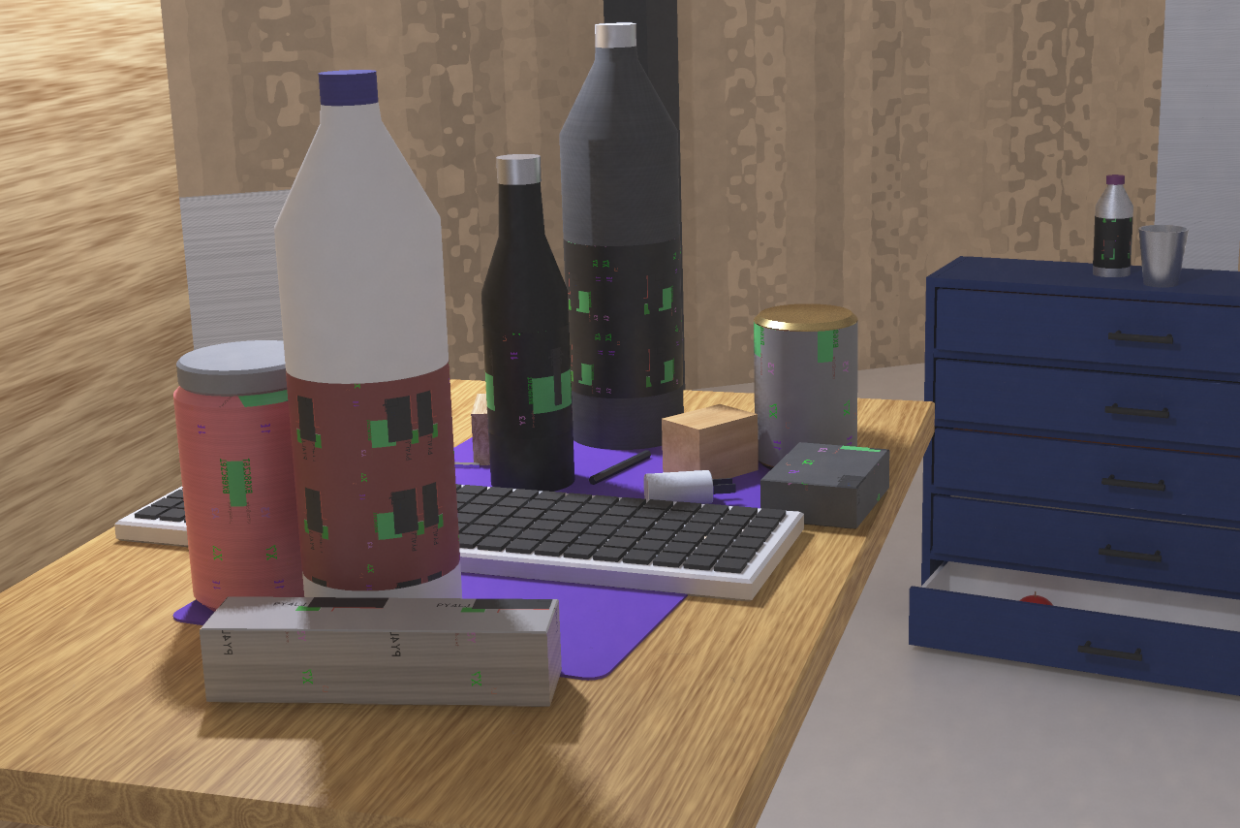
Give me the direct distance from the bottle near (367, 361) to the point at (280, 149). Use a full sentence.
The bottle near (367, 361) and the point at (280, 149) are 354.3 centimeters apart.
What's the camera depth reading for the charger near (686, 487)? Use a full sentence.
By my estimate, the charger near (686, 487) is 119.1 centimeters from the camera.
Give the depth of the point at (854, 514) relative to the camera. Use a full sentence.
The camera is separated from the point at (854, 514) by 114.1 centimeters.
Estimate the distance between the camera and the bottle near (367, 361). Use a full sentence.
By my estimate, the bottle near (367, 361) is 91.9 centimeters from the camera.
